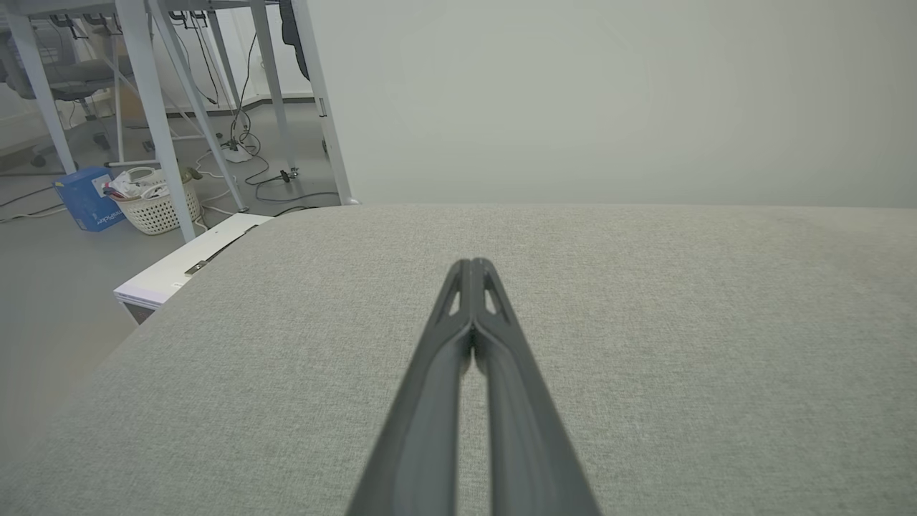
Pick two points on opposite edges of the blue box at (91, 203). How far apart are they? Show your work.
Real size ~ 23.3 cm
Edge pixels: (79, 171), (102, 229)
Size in pixels = sqrt((102 - 79)**2 + (229 - 171)**2) = 62 px
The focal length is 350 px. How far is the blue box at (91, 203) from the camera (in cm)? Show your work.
Distance = focal length * real size / size in pixels = 350 * 23.3 / 62 = 131.5 cm
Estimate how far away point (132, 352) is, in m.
0.298
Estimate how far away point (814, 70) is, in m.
0.516
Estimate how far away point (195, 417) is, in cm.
23.7
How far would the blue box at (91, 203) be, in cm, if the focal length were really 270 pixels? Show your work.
Distance = focal length * real size / size in pixels = 270 * 23.3 / 62 = 101.5 cm
